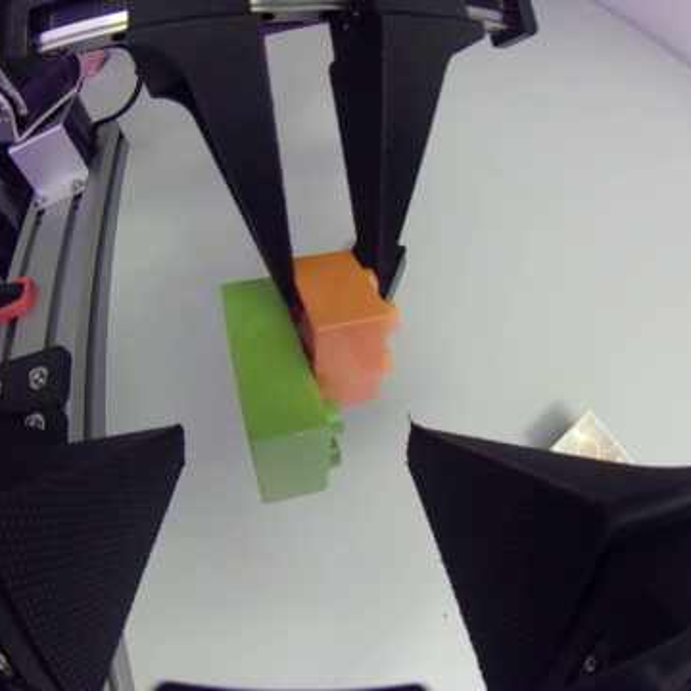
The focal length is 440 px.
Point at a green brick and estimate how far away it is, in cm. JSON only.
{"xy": [294, 423], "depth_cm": 9.8}
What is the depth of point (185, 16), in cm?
7.8
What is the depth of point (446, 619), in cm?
16.6
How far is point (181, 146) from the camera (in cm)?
39.4
